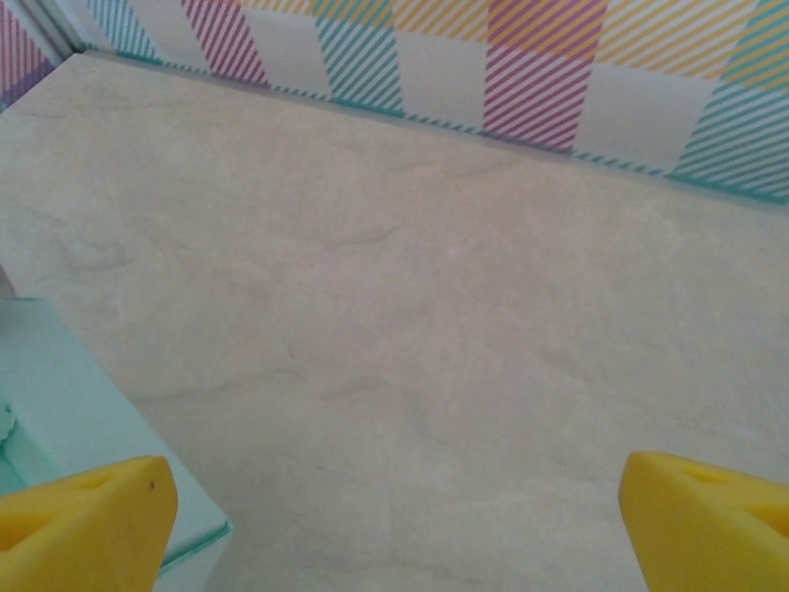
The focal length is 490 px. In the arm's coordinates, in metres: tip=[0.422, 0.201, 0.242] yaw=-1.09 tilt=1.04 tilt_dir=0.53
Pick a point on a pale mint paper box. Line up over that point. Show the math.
Pale mint paper box: pixel (67, 422)
Spot straight below the gripper: (433, 569)
Offset right in the image ≈ -0.125 m
Offset up in the image ≈ 0.037 m
Image right, in the arm's axes = (cos(yaw), sin(yaw)) = (cos(-1.09), sin(-1.09)) = (0.462, -0.887)
Image up, in the arm's axes = (-sin(yaw), cos(yaw)) = (0.887, 0.462)
Move = offset right × image right + offset up × image up = -0.125 × (0.462, -0.887) + 0.037 × (0.887, 0.462) = (-0.025, 0.128) m
Goal = tip + move = (0.422, 0.201) + (-0.025, 0.128) = (0.397, 0.329) m
Length of the move = √((-0.025)² + 0.128²) = 0.130 m
Already lined up (within 0.02 m)? 0.130 ≥ 0.02, so no
